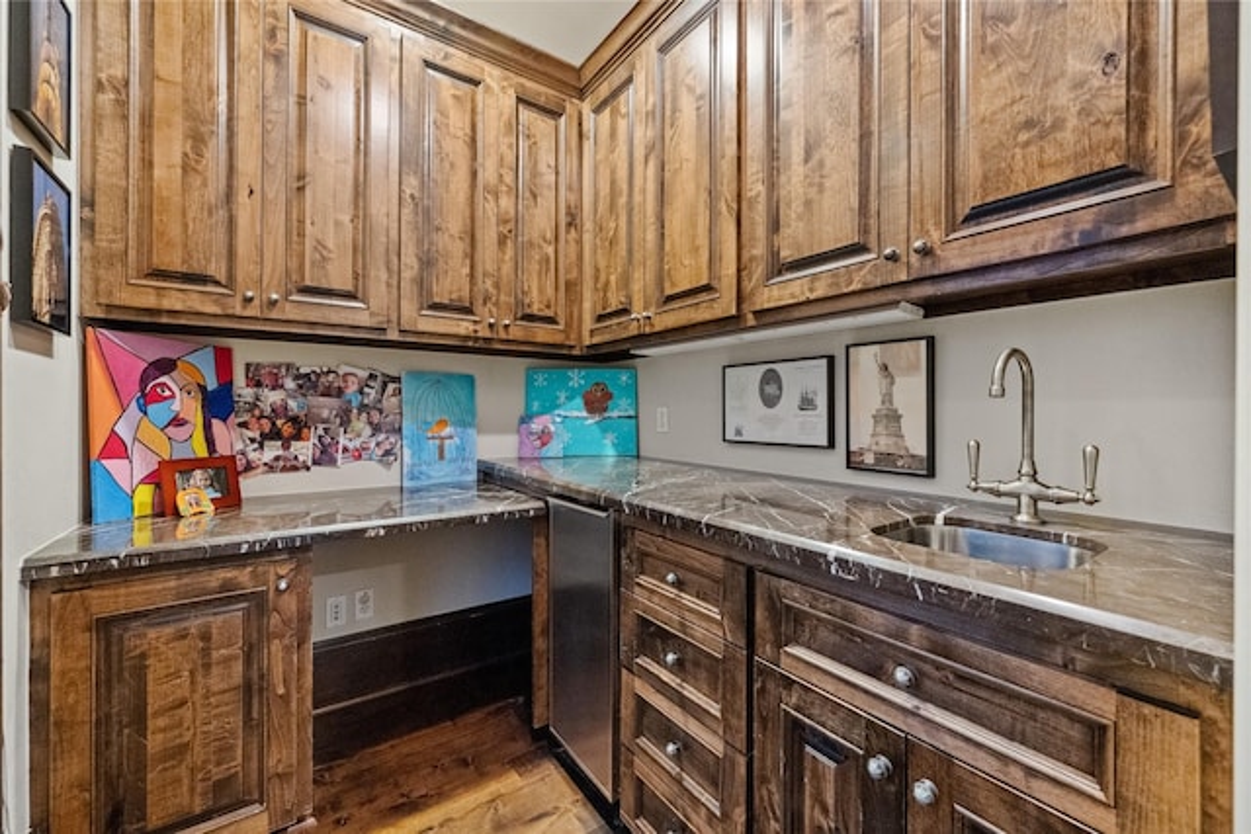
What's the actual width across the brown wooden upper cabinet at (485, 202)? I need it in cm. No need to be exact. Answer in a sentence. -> The physical width of the brown wooden upper cabinet at (485, 202) comes out to 59 cm.
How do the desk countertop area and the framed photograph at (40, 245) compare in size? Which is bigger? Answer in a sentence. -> Going by longest dimension, the larger of the desk countertop area and the framed photograph at (40, 245) is the desk countertop area.
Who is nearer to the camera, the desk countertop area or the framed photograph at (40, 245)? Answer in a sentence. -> In the depth comparison of the desk countertop area and the framed photograph at (40, 245), the closer one is the framed photograph.
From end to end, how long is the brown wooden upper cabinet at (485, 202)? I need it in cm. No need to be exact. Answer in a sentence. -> In real life, the brown wooden upper cabinet at (485, 202) is about 96 cm long.
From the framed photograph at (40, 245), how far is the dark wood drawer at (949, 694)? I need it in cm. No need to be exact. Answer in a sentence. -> The Euclidean distance from the framed photograph at (40, 245) to the dark wood drawer at (949, 694) measures 189 cm.
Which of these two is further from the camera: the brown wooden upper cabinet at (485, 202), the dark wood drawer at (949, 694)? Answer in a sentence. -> Of the two, the brown wooden upper cabinet at (485, 202) and the dark wood drawer at (949, 694), the farther is the brown wooden upper cabinet.
